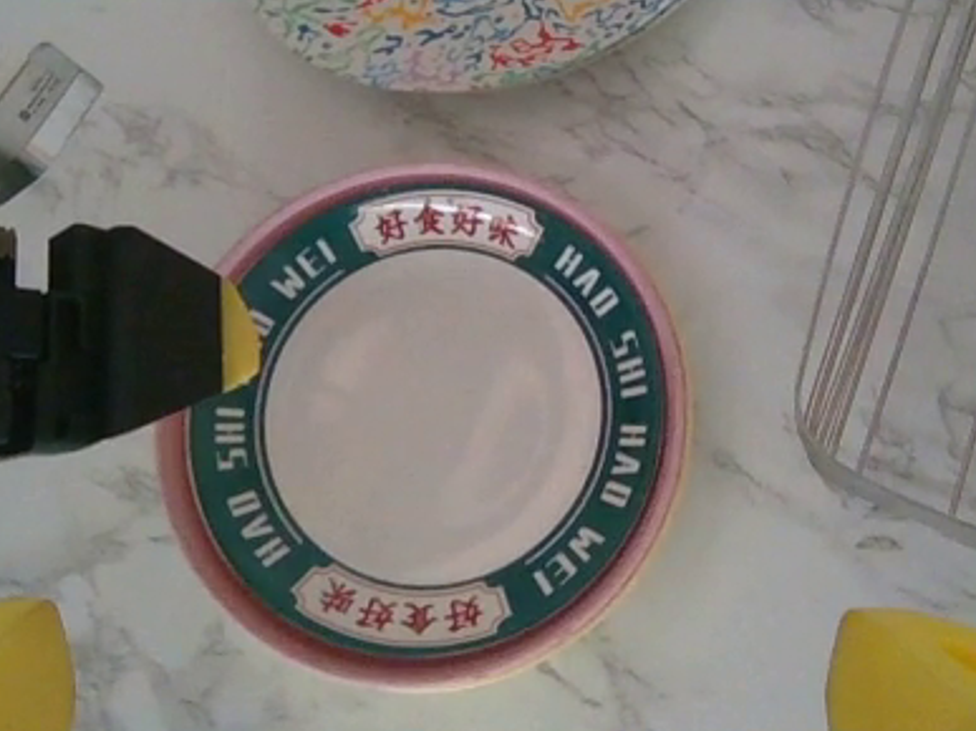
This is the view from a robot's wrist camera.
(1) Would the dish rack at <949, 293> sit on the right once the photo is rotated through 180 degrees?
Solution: No.
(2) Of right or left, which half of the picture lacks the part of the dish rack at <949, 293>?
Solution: Left.
